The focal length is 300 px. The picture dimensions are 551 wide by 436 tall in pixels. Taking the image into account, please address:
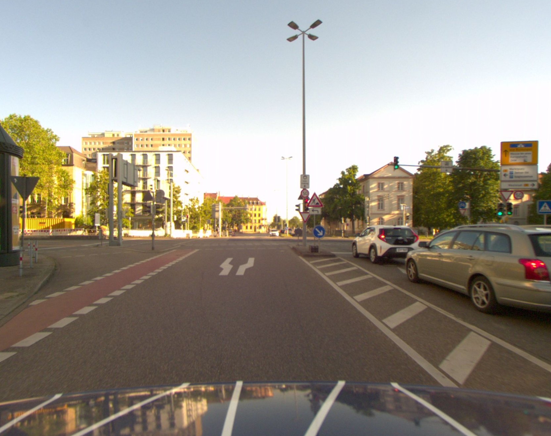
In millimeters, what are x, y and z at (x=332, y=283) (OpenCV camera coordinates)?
(1464, 1795, 8418)

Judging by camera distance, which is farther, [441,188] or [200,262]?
[441,188]

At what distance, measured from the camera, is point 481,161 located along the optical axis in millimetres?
57492

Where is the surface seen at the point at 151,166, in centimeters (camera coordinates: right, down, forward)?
(-2762, -1137, 6394)

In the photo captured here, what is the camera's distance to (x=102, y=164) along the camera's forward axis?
62.8m

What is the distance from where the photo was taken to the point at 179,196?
6023 cm

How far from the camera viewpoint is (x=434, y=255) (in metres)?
7.28

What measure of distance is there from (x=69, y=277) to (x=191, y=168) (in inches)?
2796

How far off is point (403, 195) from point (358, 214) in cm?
1017

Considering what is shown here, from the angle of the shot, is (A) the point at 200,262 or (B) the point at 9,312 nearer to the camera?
(B) the point at 9,312

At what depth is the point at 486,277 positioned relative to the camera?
5.36 meters

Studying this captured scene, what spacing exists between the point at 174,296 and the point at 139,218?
2478 inches

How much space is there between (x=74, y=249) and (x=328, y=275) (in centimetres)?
1933

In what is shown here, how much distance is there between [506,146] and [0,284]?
26.8 m

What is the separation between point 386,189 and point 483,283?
217 ft

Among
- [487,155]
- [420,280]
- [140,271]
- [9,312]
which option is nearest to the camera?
[9,312]

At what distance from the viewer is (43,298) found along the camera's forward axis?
664cm

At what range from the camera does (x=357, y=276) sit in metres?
9.59

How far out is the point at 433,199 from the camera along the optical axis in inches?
2561

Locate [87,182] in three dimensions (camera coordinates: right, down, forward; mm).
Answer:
(-41171, -7639, 61302)

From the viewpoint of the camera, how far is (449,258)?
6524mm

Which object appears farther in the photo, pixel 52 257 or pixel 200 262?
pixel 52 257

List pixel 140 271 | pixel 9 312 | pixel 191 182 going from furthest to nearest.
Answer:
pixel 191 182
pixel 140 271
pixel 9 312
